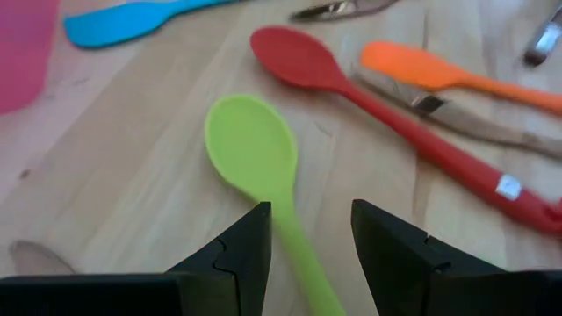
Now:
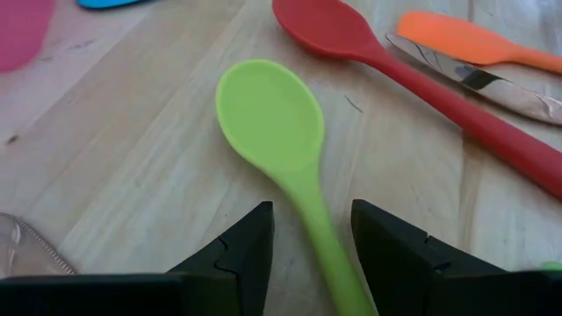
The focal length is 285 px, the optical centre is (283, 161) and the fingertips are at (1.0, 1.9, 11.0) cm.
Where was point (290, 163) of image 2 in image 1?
[269, 187]
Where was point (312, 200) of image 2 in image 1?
[288, 218]
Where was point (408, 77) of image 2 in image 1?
[371, 104]
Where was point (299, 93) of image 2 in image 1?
[276, 124]
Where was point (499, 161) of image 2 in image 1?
[446, 175]
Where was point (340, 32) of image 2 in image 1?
[309, 67]
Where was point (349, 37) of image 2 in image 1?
[319, 69]
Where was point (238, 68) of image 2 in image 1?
[223, 102]
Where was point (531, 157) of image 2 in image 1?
[469, 172]
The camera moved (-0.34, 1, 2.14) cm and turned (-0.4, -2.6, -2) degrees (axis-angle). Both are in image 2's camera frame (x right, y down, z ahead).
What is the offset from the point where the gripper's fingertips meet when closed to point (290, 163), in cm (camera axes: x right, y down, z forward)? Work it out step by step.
Match in image 1: (269, 187)
Lens distortion: small
Without the rotation = (269, 187) rotated by (0.4, 2.6, 2) degrees = (281, 185)
Disparity in y = 185 - 163 = 22 px
Pixels from centre = 185 - 161 = 24 px
Depth = (focal length * move down - pixels from centre * move ahead) / disparity = (285 * 1 - 24 * 2.14) / 22 = (285 - 51.36) / 22 = 233.64 / 22 = 10.6 cm
Right of the camera = (x - centre x) * depth / focal length = (290 - 283) * 10.6 / 285 = 0.3 cm
Down from the camera = (y - centre y) * depth / focal length = (163 - 161) * 10.6 / 285 = 0.1 cm
From the fingertips = (right, down, depth) - fingertips = (0.3, 0.1, 10.6) - (1.0, 1.9, 11.0) = (-0.7, -1.8, -0.4) cm
Between the fingers? no
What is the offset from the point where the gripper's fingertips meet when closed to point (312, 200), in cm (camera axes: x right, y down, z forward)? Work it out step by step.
Match in image 1: (288, 218)
Lens distortion: small
Without the rotation = (288, 218) rotated by (0.4, 2.6, 2) degrees = (299, 216)
Disparity in y = 216 - 200 = 16 px
Pixels from centre = 216 - 161 = 55 px
Depth = (focal length * move down - pixels from centre * move ahead) / disparity = (285 * 1 - 55 * 2.14) / 16 = (285 - 117.7) / 16 = 167.3 / 16 = 10.5 cm
Right of the camera = (x - centre x) * depth / focal length = (312 - 283) * 10.5 / 285 = 1.1 cm
Down from the camera = (y - centre y) * depth / focal length = (200 - 161) * 10.5 / 285 = 1.4 cm
From the fingertips = (right, down, depth) - fingertips = (1.1, 1.4, 10.5) - (1.0, 1.9, 11.0) = (0.1, -0.5, -0.5) cm
Between the fingers? yes
